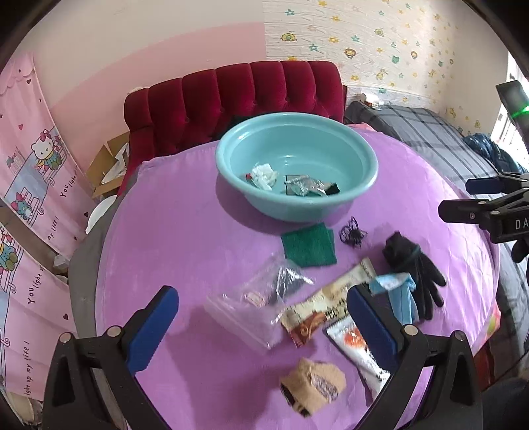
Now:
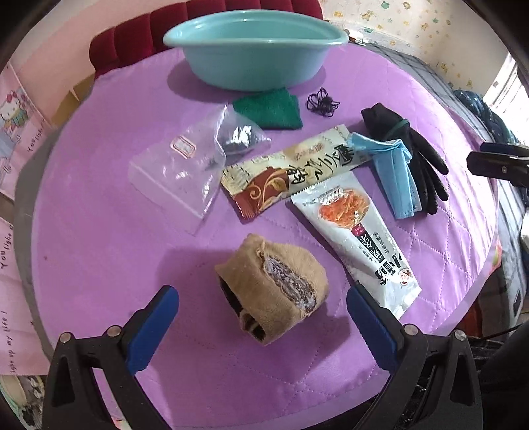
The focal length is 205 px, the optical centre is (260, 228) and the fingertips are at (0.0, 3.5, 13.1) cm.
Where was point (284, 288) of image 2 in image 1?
[321, 390]
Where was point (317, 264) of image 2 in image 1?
[340, 372]
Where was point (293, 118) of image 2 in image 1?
[330, 256]
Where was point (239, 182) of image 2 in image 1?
[293, 321]
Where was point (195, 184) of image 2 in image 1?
[265, 326]
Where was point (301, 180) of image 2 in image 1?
[334, 317]
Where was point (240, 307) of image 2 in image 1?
[294, 401]
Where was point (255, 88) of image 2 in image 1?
[298, 220]
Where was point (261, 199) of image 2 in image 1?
[308, 334]
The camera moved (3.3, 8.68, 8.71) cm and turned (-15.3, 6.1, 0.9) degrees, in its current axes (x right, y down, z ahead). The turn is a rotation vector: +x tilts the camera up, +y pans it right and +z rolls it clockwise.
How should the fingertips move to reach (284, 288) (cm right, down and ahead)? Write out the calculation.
Same point in image 1: (321, 390)
Lens distortion: too large to triangulate
Depth by eye: about 11.6 cm
Right of the camera = (x - centre x) * depth / focal length = (284 - 260) * 11.6 / 205 = 1.4 cm
Down from the camera = (y - centre y) * depth / focal length = (288 - 228) * 11.6 / 205 = 3.4 cm
From the fingertips = (right, down, depth) - fingertips = (1.4, 3.4, 11.6) - (0.0, 3.5, 13.1) = (1.4, -0.1, -1.5) cm
Would the fingertips close on that exact spot? yes
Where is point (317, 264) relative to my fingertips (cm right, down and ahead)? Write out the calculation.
Same point in image 1: (340, 372)
Lens distortion: too large to triangulate
Depth by eye: about 14.1 cm
Right of the camera: about 4.1 cm
Down from the camera: about 2.5 cm
From the fingertips = (right, down, depth) - fingertips = (4.1, 2.5, 14.1) - (0.0, 3.5, 13.1) = (4.1, -1.0, 1.0) cm
Would the fingertips close on that exact spot? maybe
